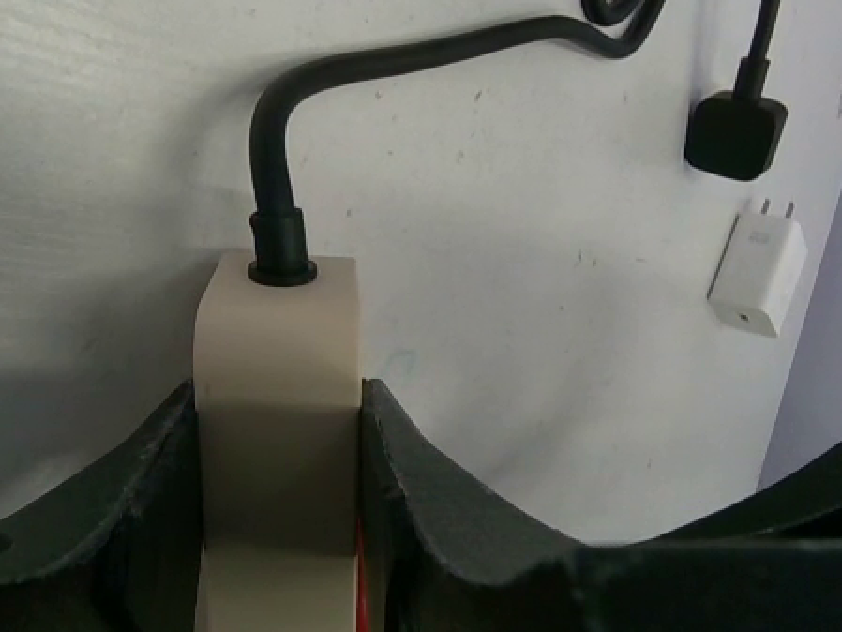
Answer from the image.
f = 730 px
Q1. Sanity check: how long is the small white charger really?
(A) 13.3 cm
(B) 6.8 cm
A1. B

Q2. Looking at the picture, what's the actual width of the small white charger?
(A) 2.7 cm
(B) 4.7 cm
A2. B

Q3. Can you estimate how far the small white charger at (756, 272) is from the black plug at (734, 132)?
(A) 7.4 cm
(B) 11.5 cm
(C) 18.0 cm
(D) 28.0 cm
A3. B

